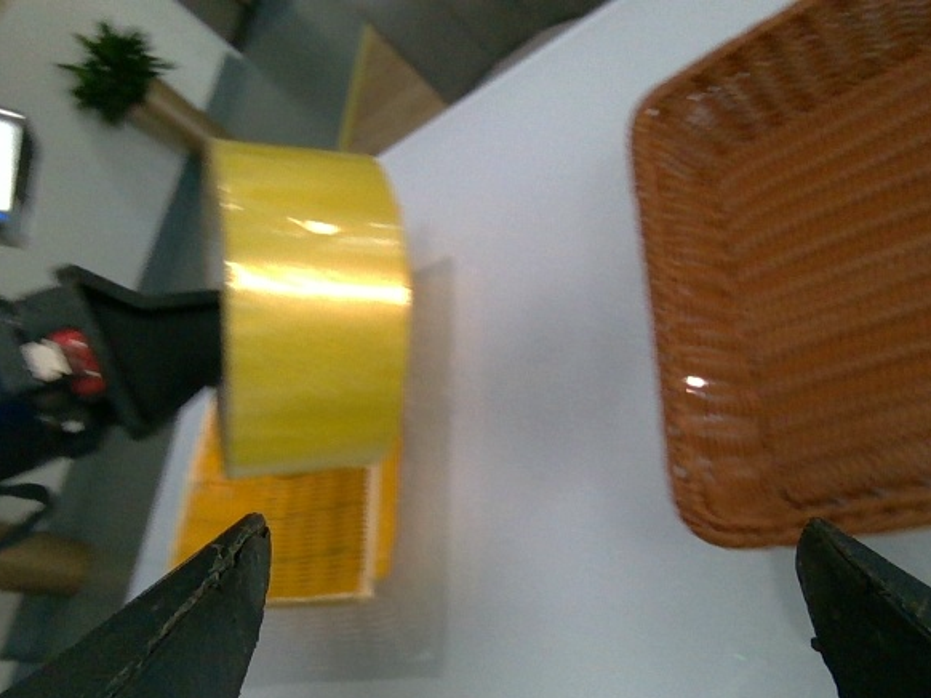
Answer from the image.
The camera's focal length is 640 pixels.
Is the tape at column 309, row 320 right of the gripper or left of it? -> Left.
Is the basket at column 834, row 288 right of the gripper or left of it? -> Right.
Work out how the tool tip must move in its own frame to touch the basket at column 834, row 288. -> Right 199 millimeters, then down 65 millimeters, then forward 278 millimeters.
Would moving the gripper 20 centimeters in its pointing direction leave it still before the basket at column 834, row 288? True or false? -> True.
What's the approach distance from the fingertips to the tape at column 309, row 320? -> 88 millimeters.
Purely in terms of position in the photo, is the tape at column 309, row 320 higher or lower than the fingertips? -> Higher.
